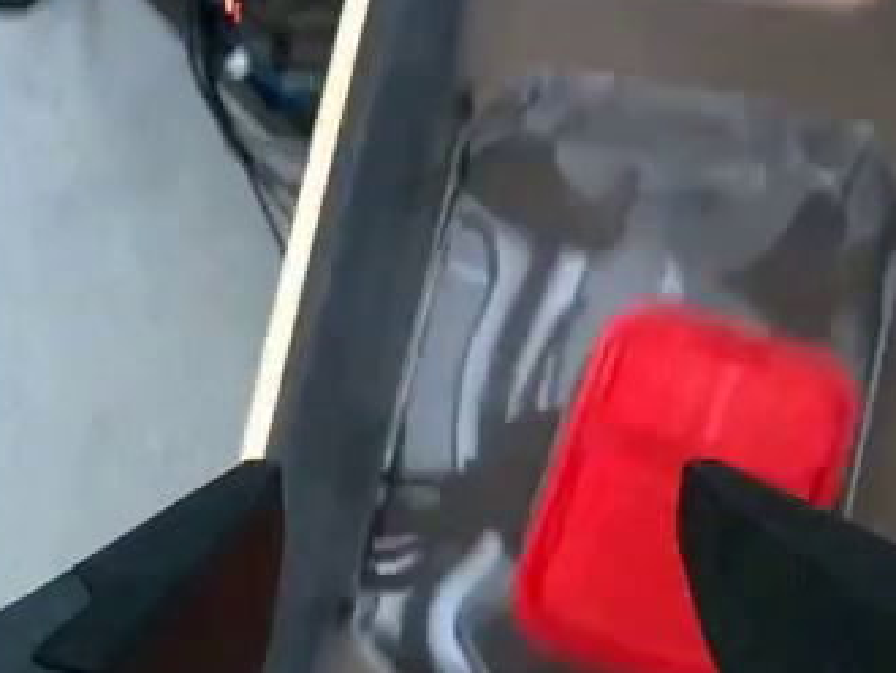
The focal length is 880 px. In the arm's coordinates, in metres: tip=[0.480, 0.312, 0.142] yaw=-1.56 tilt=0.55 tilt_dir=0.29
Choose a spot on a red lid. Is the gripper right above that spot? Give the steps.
Red lid: at (701, 389)
Where the gripper would land: (526, 513)
Gap right in the image: about 0.035 m
Gap up in the image: about 0.022 m
Image right, in the arm's axes = (cos(yaw), sin(yaw)) = (cos(-1.56), sin(-1.56)) = (0.011, -1.000)
Image up, in the arm's axes = (-sin(yaw), cos(yaw)) = (1.000, 0.011)
Move = gap right * image right + gap up * image up = 0.035 * (0.011, -1.000) + 0.022 * (1.000, 0.011) = (0.022, -0.035) m
Target = tip + move = (0.480, 0.312) + (0.022, -0.035) = (0.502, 0.277) m
Length of the move = sqrt(0.022^2 + (-0.035)^2) = 0.041 m
Lined up (within 0.02 m)? 0.041 >= 0.02, so no
